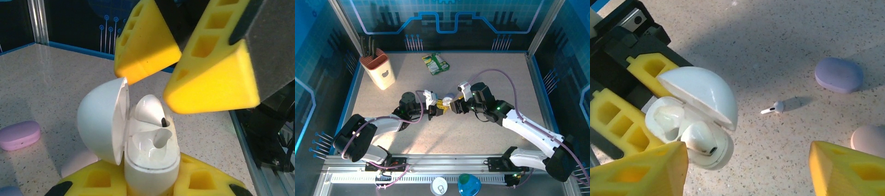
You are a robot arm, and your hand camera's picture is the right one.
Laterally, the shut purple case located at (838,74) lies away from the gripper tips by 12 cm to the right.
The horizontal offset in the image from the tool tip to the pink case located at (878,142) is 14 cm to the right.
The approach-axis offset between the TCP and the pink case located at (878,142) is 10 cm.
